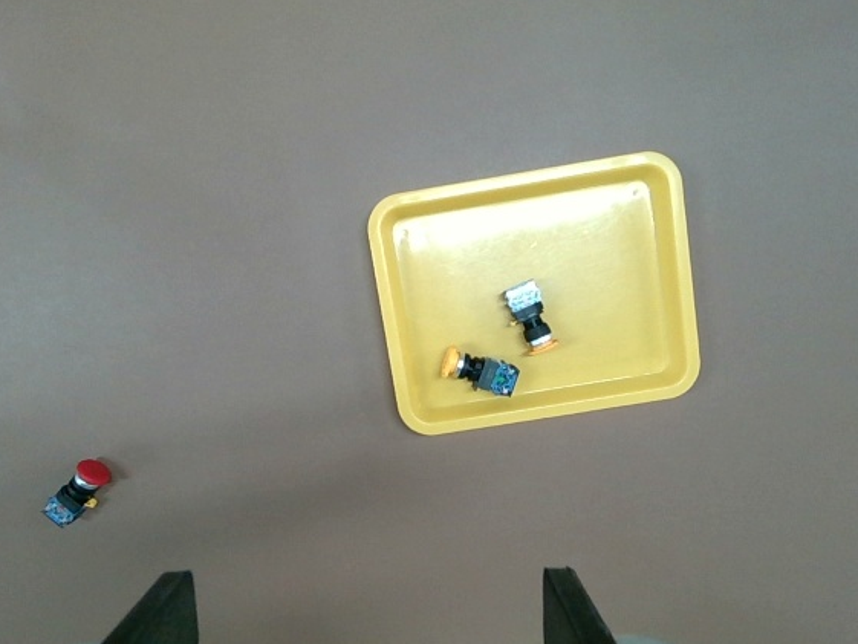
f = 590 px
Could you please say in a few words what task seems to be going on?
Sorting push-button switches
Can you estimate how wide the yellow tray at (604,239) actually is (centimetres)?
Roughly 33.4 cm
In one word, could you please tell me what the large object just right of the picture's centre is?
Tray
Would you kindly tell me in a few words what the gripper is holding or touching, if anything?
Nothing at the moment
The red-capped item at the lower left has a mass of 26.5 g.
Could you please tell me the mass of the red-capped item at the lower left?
The red-capped item has a mass of 26.5 g.
